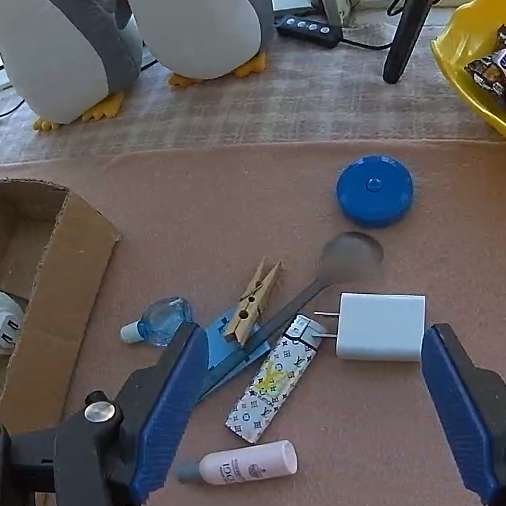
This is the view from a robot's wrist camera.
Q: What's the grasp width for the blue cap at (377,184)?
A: Something like 5.0 cm.
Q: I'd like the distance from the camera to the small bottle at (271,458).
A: Estimated at 19.6 cm.
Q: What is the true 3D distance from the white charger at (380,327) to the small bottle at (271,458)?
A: Around 9.3 cm.
